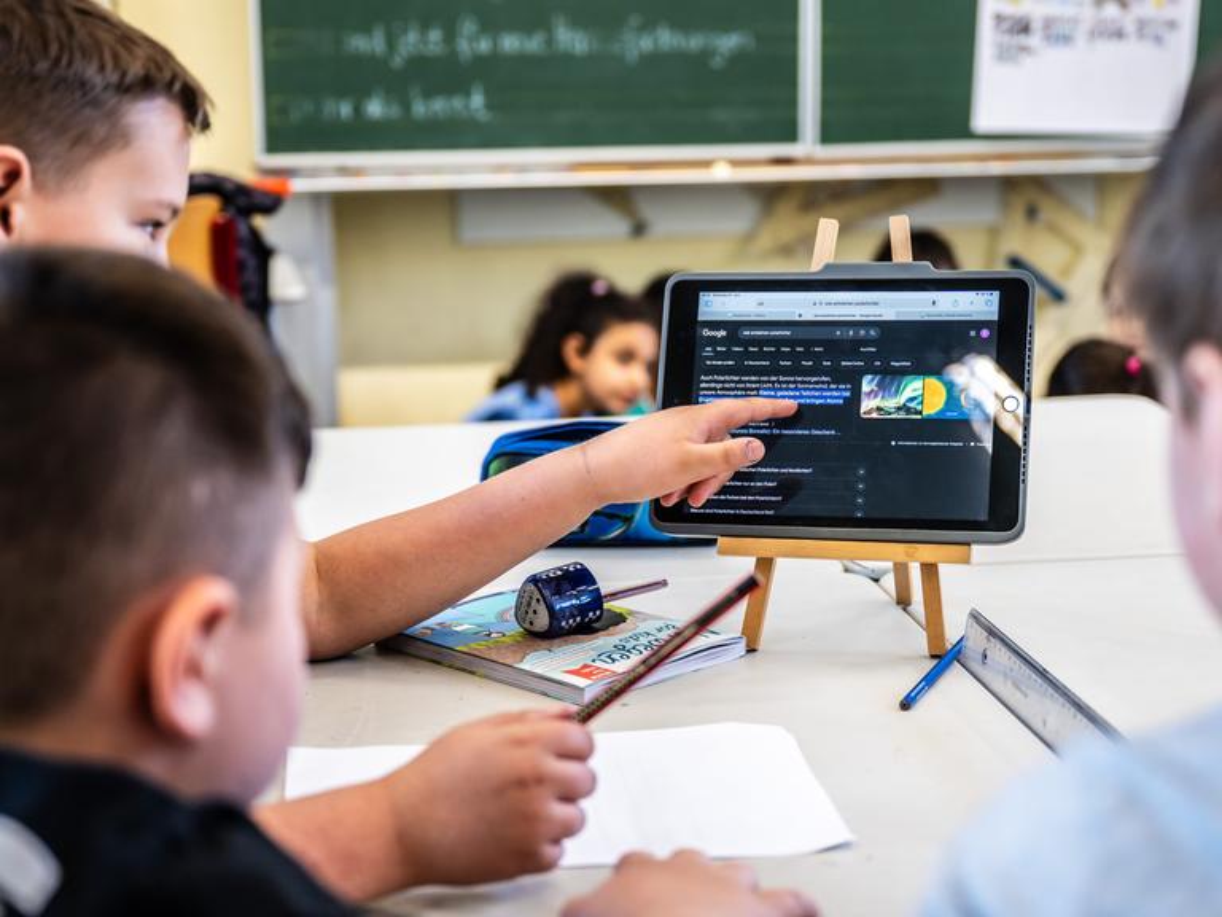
| the clear plastic ruler at 1028,688 depth (from camera) (metres) | 1.33 |
| distance from the tablet at 861,398 to the clear plastic ruler at 1028,688 (metres) | 0.23 |
| the wooden easel at 852,548 depth (from camera) (metres) | 1.45 |
| distance from camera to the tablet at 861,398 (metres) | 1.45 |
| depth of the spot at 487,739 (metres) | 1.17 |
| depth at the spot at 1027,610 (metres) | 1.52 |
| the spot at 373,707/the spot at 75,680 farther from lens | spot at 373,707 |
| the spot at 1027,610 to the wooden easel at 852,548 dist (metres) | 0.15 |
